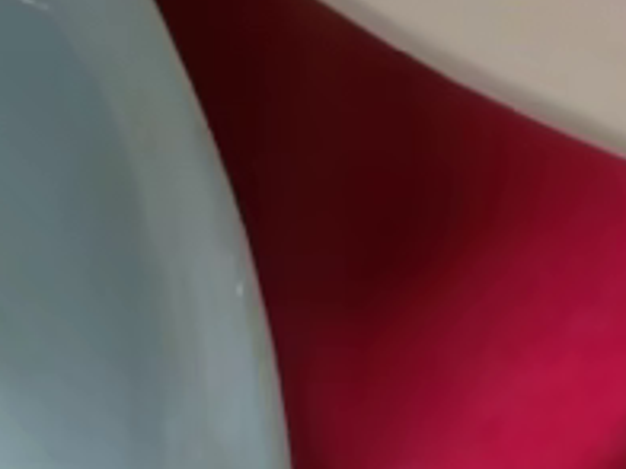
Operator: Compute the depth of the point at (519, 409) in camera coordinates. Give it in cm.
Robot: 9
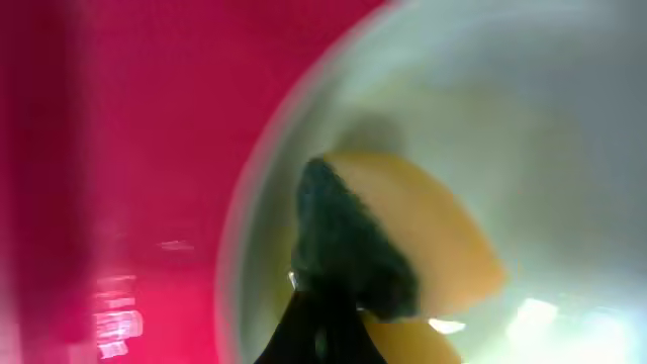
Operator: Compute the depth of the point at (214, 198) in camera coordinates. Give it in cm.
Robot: 10
